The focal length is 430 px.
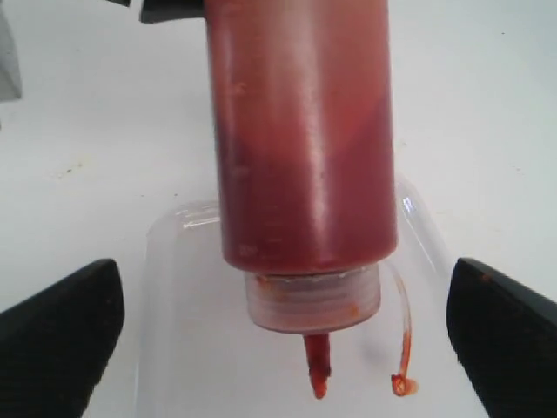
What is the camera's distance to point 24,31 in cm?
51.5

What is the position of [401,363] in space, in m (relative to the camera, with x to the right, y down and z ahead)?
(0.069, 0.097, 0.242)

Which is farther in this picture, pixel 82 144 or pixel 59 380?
pixel 82 144

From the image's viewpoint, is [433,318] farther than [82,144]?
No

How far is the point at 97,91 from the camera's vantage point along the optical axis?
429 mm

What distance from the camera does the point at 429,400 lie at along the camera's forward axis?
23.0 centimetres

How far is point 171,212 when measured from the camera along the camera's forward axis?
325mm

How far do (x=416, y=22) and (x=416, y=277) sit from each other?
0.313 metres

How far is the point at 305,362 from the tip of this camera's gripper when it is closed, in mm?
143

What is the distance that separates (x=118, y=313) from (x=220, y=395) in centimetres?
16.4

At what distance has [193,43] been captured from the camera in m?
0.470

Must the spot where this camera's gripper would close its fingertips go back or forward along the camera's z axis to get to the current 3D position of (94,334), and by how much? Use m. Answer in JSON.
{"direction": "back", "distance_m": 0.028}

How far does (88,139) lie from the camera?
384 mm

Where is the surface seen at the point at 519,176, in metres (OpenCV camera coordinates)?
(0.180, -0.011, 0.322)

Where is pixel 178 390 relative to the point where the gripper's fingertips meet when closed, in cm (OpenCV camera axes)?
(-5.7, 7.8, 12.3)

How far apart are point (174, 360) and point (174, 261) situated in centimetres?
6.7

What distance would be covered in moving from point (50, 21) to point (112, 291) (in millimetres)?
538

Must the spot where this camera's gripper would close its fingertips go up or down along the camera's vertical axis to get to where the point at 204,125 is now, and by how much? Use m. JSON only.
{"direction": "up", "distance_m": 0.092}

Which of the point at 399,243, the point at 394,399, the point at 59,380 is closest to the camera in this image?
the point at 59,380

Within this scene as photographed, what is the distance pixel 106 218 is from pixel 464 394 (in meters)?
0.288

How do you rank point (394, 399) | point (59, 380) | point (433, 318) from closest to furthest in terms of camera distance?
point (59, 380) → point (433, 318) → point (394, 399)

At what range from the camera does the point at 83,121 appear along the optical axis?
15.77 inches

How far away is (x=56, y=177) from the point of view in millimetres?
358

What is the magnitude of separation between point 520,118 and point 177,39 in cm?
35.1

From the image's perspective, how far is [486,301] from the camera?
0.093m

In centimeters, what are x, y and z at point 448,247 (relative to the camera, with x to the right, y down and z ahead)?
(11.4, 3.8, 28.8)

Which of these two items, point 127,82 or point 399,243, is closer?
point 399,243
